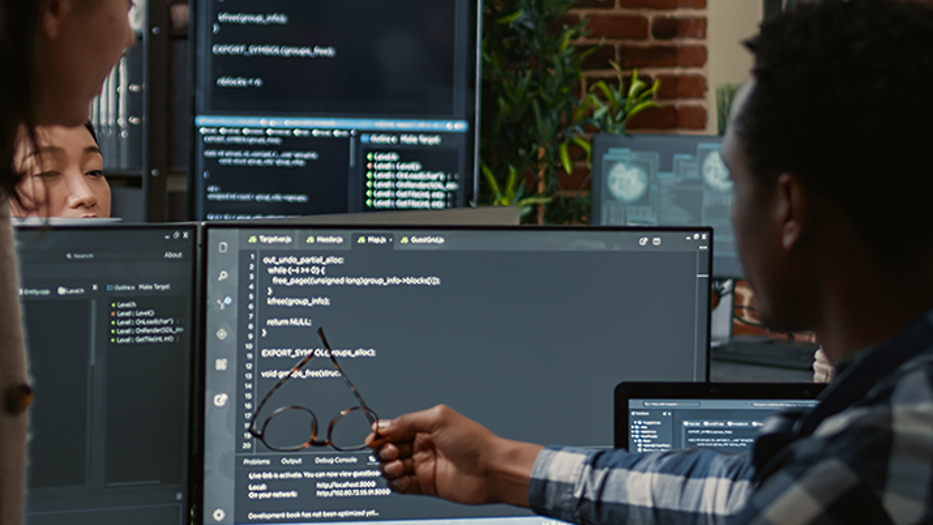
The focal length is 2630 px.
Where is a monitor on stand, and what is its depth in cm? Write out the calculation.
Position in the image: (402, 359)
Opposite edges: (205, 486), (707, 251)
Span in pixels = sqrt((707 - 205)^2 + (486 - 251)^2) = 554 px
Physical span: about 62.4 cm
Depth = focal length * physical span / span in pixels = 2630 * 62.4 / 554 = 296.2 cm
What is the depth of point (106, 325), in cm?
287.6
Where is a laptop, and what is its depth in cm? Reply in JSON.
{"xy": [683, 431], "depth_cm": 294.6}
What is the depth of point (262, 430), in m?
2.919
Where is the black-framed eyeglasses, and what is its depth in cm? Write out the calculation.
Position in the image: (305, 421)
Opposite edges: (247, 425), (376, 413)
Span in pixels = sqrt((376 - 247)^2 + (425 - 413)^2) = 130 px
Physical span: about 14.3 cm
Depth = focal length * physical span / span in pixels = 2630 * 14.3 / 130 = 289.3 cm
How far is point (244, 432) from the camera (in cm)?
291.7
